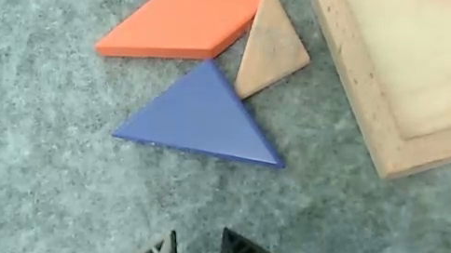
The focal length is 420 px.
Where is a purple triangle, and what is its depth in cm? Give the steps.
Location: (203, 118)
Endpoints: (198, 152), (214, 63)
Size in the image = √((214 - 198)² + (152 - 63)²) = 90 px
Real size ≈ 3.3 cm
Distance from the camera = focal length · real size / size in the image = 420 · 3.3 / 90 = 15.4 cm
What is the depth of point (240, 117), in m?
0.151
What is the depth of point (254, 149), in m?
0.150
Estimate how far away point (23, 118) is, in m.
0.180
